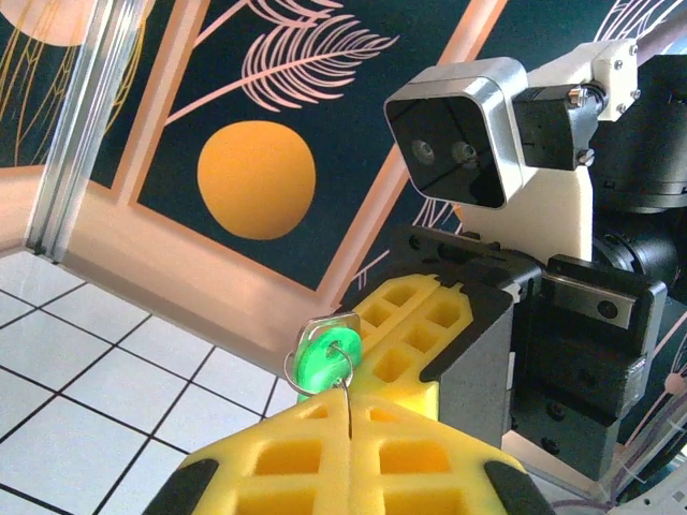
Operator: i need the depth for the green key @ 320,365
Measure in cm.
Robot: 11.6cm
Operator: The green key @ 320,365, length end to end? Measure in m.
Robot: 0.022m
